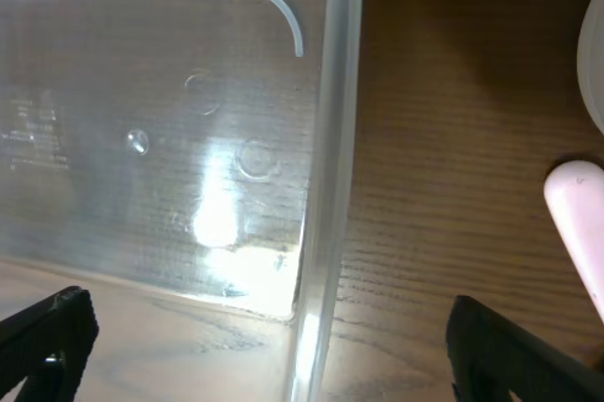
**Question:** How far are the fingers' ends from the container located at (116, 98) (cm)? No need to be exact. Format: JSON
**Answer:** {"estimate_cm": 14}

